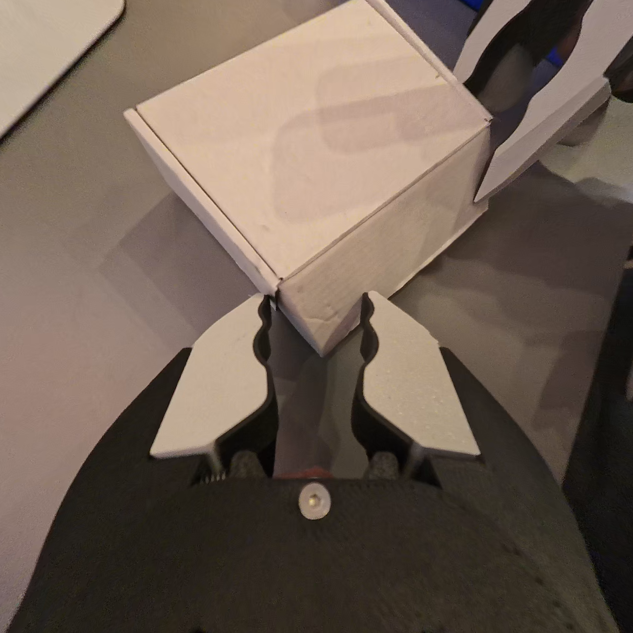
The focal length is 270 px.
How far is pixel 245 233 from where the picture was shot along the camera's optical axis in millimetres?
116

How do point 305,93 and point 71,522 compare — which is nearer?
point 71,522

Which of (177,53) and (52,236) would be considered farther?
(177,53)

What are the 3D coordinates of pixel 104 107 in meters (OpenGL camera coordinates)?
(-0.140, 0.138, -0.176)

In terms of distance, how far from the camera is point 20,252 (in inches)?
6.02

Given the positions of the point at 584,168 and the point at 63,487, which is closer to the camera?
the point at 63,487

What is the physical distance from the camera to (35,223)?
15.7 cm

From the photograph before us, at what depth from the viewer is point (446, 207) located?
0.15m

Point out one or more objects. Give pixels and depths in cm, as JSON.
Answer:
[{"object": "closed white mailer box", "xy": [308, 154], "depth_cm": 12.8}, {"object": "grey table", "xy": [85, 308], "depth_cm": 15.2}]

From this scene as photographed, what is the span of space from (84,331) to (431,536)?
0.611 feet

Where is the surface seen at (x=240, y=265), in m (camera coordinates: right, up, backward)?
(-0.043, 0.029, -0.150)

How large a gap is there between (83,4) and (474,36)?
0.26 m

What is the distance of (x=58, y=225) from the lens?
15.8 centimetres

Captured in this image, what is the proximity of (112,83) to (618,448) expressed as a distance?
16.23 inches

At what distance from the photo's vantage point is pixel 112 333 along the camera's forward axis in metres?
0.15

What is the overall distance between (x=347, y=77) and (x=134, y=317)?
0.18 meters

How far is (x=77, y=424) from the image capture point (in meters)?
0.14

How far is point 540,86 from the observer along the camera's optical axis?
0.768ft
